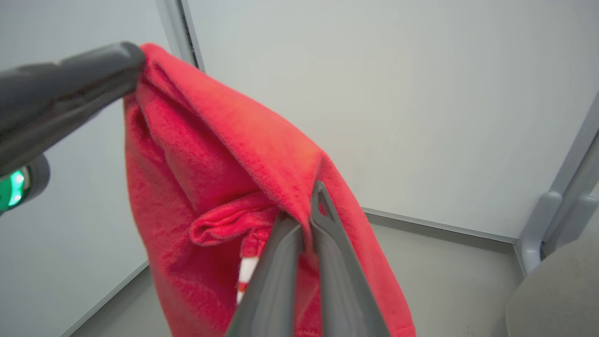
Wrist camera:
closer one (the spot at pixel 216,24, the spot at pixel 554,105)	the spot at pixel 554,105
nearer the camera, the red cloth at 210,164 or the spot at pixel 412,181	the red cloth at 210,164
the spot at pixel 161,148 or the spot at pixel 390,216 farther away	the spot at pixel 390,216
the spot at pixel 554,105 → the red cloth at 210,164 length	64 cm
